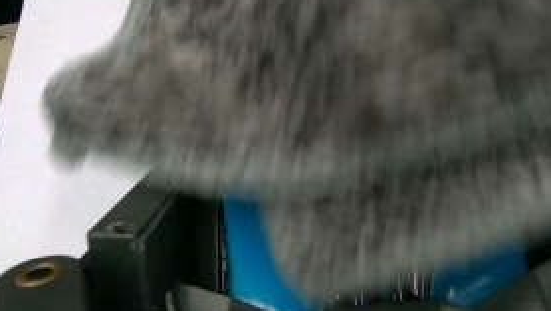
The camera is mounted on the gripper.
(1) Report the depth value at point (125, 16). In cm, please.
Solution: 14.2
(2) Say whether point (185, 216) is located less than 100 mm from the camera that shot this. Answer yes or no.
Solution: Yes
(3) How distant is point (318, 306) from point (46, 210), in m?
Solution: 0.083
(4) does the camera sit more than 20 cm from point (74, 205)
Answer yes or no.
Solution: No
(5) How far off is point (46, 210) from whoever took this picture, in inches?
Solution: 4.6
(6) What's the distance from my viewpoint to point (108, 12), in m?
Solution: 0.148
